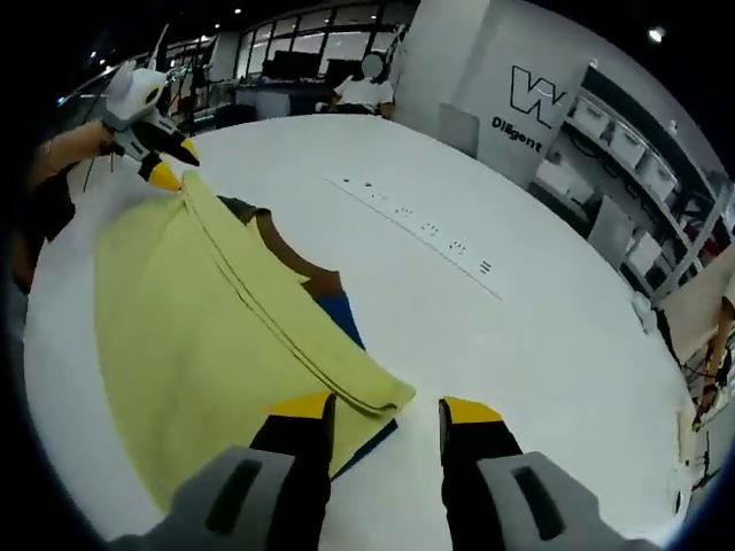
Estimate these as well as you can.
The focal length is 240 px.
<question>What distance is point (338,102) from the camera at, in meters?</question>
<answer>1.57</answer>
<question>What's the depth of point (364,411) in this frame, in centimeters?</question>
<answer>14</answer>
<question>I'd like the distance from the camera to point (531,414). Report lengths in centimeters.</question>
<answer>16</answer>
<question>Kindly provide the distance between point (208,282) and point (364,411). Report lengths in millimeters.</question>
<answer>156</answer>
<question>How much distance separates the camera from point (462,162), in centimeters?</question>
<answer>62</answer>
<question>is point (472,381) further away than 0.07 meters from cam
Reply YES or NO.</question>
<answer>YES</answer>
